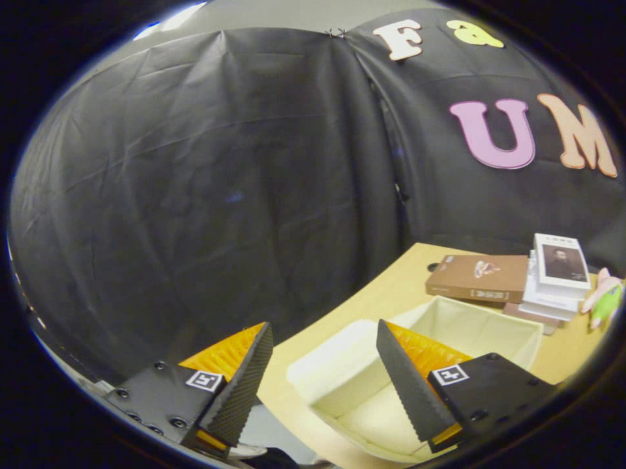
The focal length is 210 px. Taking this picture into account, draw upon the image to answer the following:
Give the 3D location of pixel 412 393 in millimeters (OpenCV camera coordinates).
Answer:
(43, 81, 61)

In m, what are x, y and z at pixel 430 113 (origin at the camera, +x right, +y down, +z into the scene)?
(0.485, -0.606, 0.668)

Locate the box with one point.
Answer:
(516, 325)

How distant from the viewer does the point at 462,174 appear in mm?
682

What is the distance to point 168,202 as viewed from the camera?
0.478 m

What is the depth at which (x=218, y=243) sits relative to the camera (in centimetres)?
56.3

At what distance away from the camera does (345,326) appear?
494 millimetres

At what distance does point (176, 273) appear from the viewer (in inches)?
19.67

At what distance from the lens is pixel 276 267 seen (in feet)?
2.181

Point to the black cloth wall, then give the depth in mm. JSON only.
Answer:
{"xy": [196, 196], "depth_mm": 520}

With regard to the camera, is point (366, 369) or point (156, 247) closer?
point (366, 369)

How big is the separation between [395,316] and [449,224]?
597 mm

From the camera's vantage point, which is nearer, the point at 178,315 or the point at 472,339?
the point at 472,339

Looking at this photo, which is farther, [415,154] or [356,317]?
[415,154]

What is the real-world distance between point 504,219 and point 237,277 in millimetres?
988

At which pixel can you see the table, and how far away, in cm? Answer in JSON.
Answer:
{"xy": [387, 293], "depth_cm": 57.8}

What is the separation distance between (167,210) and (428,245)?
91.7cm

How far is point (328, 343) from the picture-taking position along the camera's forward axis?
1.478 ft

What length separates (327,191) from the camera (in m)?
0.737

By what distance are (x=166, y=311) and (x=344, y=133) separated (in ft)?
3.048

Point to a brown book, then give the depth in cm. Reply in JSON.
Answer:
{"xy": [476, 277], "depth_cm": 40.9}
